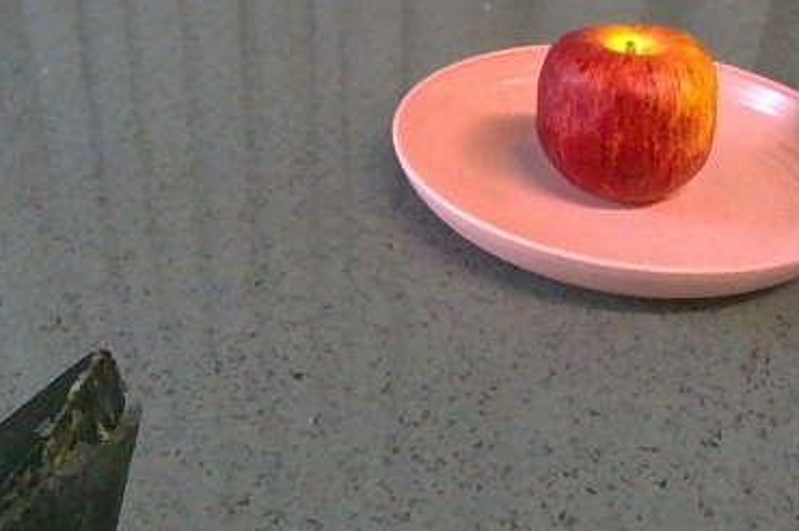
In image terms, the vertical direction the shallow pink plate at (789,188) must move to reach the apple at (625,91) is up.
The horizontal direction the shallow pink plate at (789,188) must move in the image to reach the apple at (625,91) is left.
